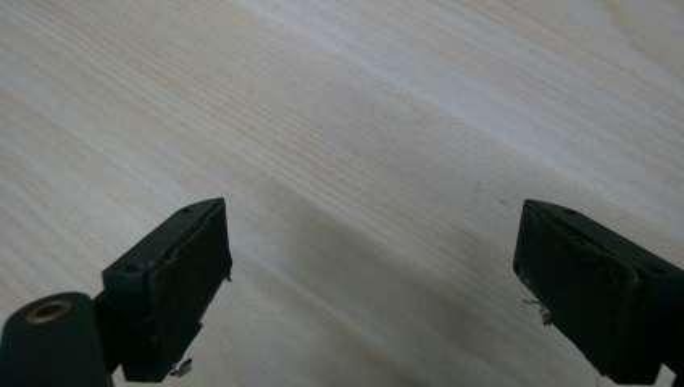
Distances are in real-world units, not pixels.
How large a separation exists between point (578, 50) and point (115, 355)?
0.527 feet

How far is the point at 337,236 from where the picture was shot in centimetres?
12.4

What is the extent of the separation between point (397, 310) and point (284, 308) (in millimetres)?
39

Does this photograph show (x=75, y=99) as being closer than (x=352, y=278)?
No

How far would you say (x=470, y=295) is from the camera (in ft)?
0.380

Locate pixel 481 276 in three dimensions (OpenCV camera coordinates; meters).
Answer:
(0.047, 0.028, 0.116)

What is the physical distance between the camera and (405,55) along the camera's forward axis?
5.16 inches

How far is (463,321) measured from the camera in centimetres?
11.5

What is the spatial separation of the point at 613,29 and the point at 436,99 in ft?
0.219

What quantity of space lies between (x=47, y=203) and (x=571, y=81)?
20.4cm

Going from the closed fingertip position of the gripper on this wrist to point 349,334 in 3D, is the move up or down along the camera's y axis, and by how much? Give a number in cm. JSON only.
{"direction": "down", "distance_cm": 4.1}

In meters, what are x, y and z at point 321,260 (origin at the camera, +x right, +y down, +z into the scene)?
(-0.007, 0.024, 0.123)

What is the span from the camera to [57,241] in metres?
0.136

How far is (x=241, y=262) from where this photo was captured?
0.414 ft

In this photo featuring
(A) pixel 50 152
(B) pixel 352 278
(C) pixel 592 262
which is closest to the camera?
(C) pixel 592 262

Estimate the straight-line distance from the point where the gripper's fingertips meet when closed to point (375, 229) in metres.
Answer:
0.012

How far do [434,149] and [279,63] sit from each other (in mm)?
68

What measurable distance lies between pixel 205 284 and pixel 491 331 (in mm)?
90

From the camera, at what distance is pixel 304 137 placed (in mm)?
131

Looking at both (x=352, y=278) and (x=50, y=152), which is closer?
(x=352, y=278)

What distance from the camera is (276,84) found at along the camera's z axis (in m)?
0.135

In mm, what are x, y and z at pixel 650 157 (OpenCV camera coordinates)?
(103, -12, 116)

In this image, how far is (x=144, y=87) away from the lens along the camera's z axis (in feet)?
0.465

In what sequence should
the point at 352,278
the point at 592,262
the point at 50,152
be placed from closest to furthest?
the point at 592,262, the point at 352,278, the point at 50,152

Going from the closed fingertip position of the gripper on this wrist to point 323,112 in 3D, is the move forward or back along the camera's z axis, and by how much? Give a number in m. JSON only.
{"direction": "forward", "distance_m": 0.019}

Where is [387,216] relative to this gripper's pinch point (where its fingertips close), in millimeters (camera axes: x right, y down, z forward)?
(7, 2, 10)
